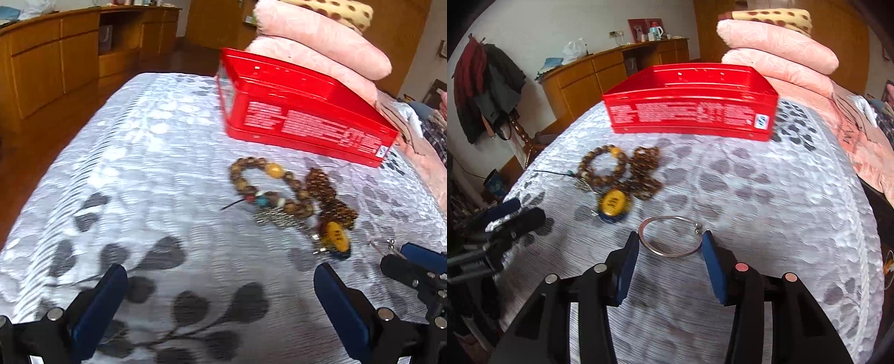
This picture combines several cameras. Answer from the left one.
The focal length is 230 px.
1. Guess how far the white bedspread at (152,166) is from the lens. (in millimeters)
Depth: 193 mm.
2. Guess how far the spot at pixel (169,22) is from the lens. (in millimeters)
Depth: 2171 mm.
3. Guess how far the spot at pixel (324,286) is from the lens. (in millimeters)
Depth: 92 mm.
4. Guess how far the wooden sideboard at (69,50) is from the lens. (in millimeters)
Depth: 1091 mm.
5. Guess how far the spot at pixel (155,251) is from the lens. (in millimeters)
Depth: 135 mm.
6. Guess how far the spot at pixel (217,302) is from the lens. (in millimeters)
Depth: 119 mm.
